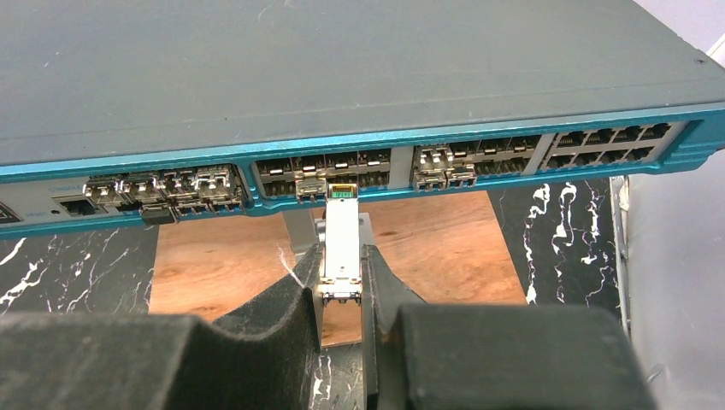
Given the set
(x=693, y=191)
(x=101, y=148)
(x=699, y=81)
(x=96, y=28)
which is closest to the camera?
(x=101, y=148)

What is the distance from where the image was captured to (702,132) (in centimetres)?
17.4

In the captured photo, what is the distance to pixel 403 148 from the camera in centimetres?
16.0

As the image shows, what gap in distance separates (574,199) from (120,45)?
1.815ft

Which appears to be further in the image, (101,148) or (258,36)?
(258,36)

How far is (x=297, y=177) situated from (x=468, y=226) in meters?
0.367

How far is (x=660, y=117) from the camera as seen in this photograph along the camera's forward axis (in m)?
0.161

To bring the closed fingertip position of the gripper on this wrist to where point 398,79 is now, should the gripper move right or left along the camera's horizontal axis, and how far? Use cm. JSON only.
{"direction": "right", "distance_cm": 2.5}

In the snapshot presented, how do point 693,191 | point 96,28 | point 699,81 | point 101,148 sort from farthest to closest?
point 693,191, point 96,28, point 699,81, point 101,148

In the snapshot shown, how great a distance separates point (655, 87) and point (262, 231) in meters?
0.412

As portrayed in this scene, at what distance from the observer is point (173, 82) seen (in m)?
0.172

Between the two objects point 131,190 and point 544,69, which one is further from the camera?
point 544,69

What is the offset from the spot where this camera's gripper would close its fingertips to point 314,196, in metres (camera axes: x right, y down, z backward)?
(-0.014, -0.023, -0.017)

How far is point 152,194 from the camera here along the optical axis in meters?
0.151

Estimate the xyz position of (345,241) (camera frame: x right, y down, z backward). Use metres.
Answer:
(-0.007, 0.012, -0.143)

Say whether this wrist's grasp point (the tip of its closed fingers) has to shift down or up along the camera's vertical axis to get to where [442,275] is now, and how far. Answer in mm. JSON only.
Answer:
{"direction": "down", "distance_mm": 64}

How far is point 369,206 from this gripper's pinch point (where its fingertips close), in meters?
0.350

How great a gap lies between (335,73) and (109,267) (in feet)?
1.424

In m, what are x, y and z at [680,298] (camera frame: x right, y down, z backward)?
(0.356, 0.101, -0.412)

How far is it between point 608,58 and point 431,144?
10.9 cm

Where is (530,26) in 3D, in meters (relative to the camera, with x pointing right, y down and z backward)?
(0.092, -0.101, -0.202)

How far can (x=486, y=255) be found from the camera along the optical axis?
46.9 centimetres

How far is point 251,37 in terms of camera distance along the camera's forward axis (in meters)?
0.196

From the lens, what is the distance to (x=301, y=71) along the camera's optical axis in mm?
177

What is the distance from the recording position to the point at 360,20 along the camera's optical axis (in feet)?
0.677
